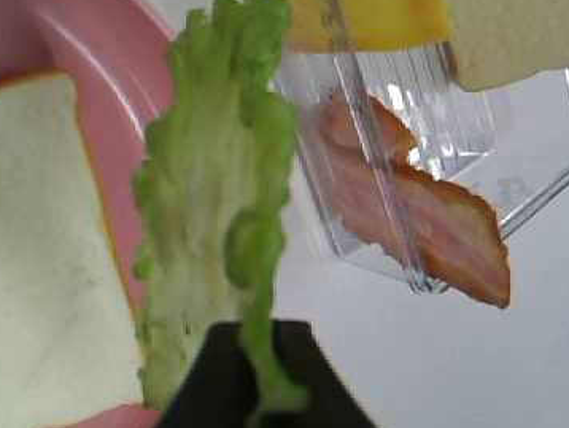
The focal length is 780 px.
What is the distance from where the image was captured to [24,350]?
0.716 feet

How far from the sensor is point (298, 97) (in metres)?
0.304

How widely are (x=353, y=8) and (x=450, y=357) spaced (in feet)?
0.648

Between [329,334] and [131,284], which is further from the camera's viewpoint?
[329,334]

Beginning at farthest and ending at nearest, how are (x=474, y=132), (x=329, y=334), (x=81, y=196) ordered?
(x=474, y=132)
(x=329, y=334)
(x=81, y=196)

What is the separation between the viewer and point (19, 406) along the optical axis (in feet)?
0.718

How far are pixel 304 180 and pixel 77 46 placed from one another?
0.117 metres

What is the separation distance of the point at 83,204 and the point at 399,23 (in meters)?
0.111

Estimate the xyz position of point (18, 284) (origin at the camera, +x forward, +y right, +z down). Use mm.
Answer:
(215, -73, 19)

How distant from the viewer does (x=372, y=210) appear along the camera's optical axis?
294 mm

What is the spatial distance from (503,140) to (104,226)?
0.232 metres

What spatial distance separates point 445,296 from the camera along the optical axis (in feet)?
1.250

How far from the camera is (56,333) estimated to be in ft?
0.734

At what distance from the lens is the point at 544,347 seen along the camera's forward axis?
1.433 ft

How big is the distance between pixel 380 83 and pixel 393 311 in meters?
0.102

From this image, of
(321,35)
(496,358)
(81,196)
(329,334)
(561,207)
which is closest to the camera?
(81,196)

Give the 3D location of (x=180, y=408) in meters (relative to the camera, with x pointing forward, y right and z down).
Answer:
(0.091, -0.012, 0.022)

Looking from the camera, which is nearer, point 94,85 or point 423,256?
point 94,85

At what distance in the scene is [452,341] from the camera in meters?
0.385

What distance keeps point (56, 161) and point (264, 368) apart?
5.48 inches

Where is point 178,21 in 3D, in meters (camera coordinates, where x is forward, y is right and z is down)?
(0.276, -0.038, -0.069)

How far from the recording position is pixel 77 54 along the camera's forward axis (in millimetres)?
236

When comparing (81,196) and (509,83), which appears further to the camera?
(509,83)
